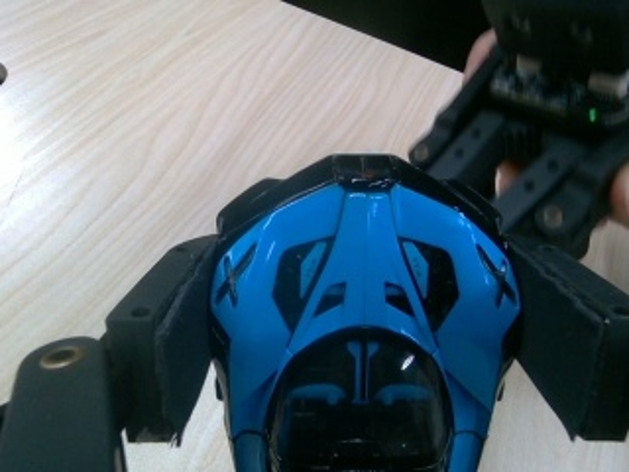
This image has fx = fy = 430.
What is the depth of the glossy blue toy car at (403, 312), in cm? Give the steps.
Physical size ≈ 5.8 cm
Opposite edges: (211, 314), (517, 311)
Size in pixels = √((517 − 211)² + (314 − 311)²) = 306 px
Depth = focal length × physical size ÷ size in pixels = 430 × 5.8 ÷ 306 = 8.2 cm
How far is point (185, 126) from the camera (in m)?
0.307
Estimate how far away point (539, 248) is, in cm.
8.4
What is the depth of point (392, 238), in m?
0.076
